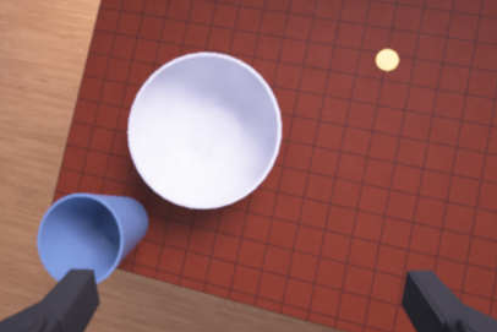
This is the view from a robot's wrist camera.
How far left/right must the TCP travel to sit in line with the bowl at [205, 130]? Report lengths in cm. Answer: 5.4 cm left
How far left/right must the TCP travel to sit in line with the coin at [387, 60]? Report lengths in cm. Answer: 16.4 cm right
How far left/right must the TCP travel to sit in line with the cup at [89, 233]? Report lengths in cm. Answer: 18.9 cm left
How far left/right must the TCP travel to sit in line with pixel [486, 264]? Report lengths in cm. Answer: 26.2 cm right
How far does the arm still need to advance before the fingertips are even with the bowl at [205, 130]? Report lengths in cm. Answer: Approximately 28.5 cm
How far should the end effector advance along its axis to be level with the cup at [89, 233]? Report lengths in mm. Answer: Approximately 232 mm
